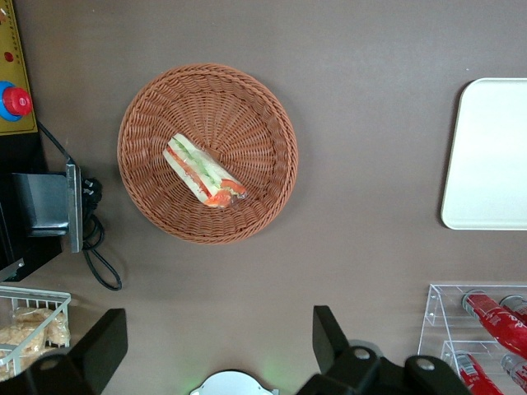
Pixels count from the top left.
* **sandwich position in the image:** (202, 172)
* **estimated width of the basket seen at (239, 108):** 0.292 m
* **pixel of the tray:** (490, 152)
